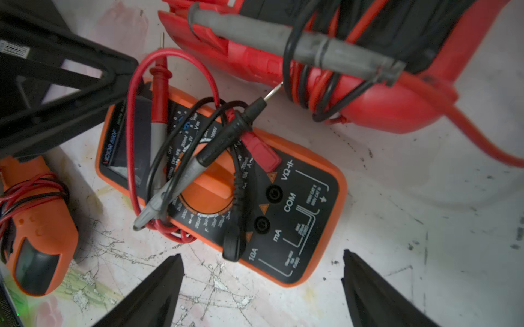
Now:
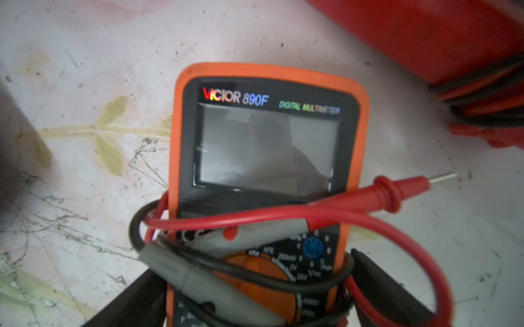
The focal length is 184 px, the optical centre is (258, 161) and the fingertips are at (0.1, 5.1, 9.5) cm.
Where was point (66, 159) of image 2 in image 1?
[109, 206]
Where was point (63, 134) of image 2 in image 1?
[106, 190]
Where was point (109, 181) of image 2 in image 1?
[130, 215]
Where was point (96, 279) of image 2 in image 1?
[133, 282]
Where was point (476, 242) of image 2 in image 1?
[395, 213]
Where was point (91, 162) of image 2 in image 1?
[120, 204]
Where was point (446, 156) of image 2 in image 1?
[345, 142]
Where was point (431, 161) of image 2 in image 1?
[333, 149]
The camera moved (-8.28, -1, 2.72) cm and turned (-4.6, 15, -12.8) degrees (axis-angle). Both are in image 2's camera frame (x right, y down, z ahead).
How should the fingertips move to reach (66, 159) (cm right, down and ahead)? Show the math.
Match in image 1: (109, 206)
Lens distortion: small
With the camera's turn undone = (109, 206) rotated by (4.6, -15, 12.8) degrees = (0, 152)
Parallax in x = 0 − 66 = -66 px
Pixels from centre = 0 − 258 = -258 px
Depth = (focal length × move right − pixels from centre × move ahead) ÷ parallax = (184 × (-8.28) − (-258) × 2.72) ÷ (-66) = (-1523.52 − (-701.76)) ÷ (-66) = -821.76 ÷ (-66) = 12.5 cm
Right of the camera ≈ -13.2 cm
Down from the camera ≈ -0.1 cm
Offset = (right, down, depth) − fingertips = (-13.2, -0.1, 12.5) − (0.1, 5.1, 9.5) = (-13.3, -5.2, 3.0) cm
Would closing now pinch that exact spot? no
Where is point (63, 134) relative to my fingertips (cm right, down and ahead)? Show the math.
Match in image 1: (106, 190)
Lens distortion: small
With the camera's turn undone = (106, 190) rotated by (4.6, -15, 12.8) degrees = (-2, 130)
Parallax in x = -2 − 63 = -65 px
Pixels from centre = -2 − 258 = -260 px
Depth = (focal length × move right − pixels from centre × move ahead) ÷ parallax = (184 × (-8.28) − (-260) × 2.72) ÷ (-65) = (-1523.52 − (-707.2)) ÷ (-65) = -816.32 ÷ (-65) = 12.6 cm
Right of the camera = (x − centre x) × depth ÷ focal length = (63 − 258) × 12.6 ÷ 184 = -13.4 cm
Down from the camera = (y − centre y) × depth ÷ focal length = (134 − 161) × 12.6 ÷ 184 = -1.8 cm
Offset = (right, down, depth) − fingertips = (-13.4, -1.8, 12.6) − (0.1, 5.1, 9.5) = (-13.5, -6.9, 3.1) cm
Would closing now pinch that exact spot? no
